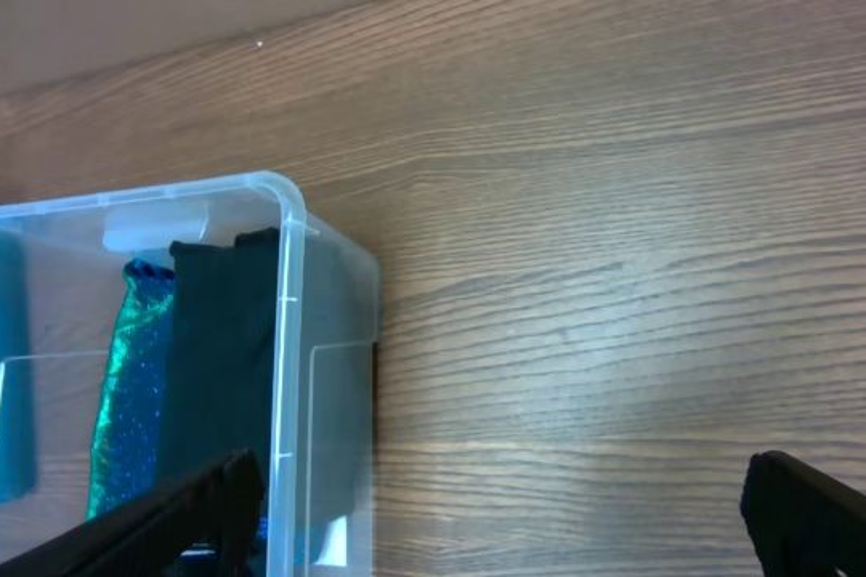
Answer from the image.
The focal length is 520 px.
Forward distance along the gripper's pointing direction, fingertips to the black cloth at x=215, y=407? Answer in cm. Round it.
21 cm
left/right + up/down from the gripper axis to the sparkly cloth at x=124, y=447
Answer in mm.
left 292 mm and down 207 mm
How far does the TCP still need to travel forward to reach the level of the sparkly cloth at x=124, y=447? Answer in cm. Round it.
23 cm
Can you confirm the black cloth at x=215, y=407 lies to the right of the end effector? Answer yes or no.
no
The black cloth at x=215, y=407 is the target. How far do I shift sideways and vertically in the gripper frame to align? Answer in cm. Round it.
left 19 cm and down 15 cm
